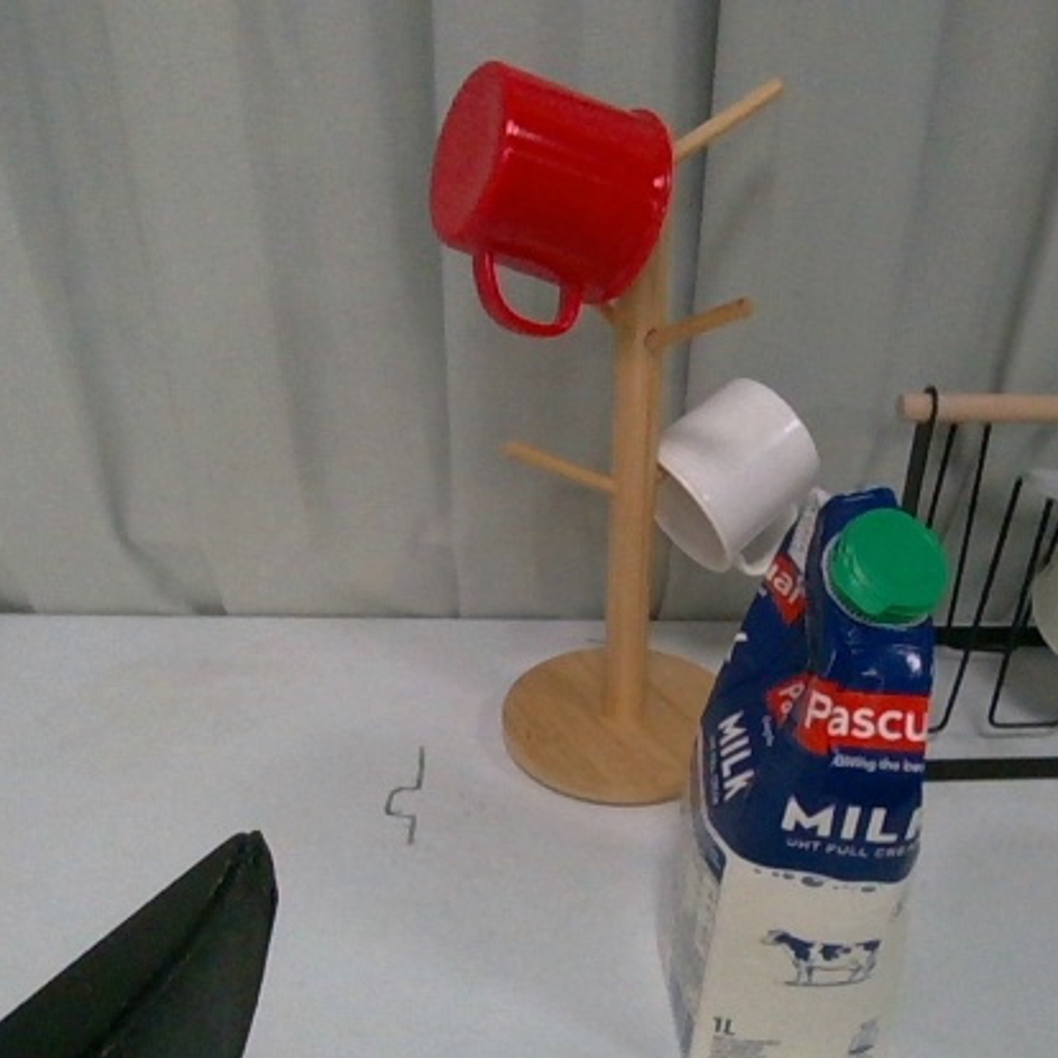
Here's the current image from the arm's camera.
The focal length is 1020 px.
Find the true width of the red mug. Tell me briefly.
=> That'd be about 8.8 centimeters.
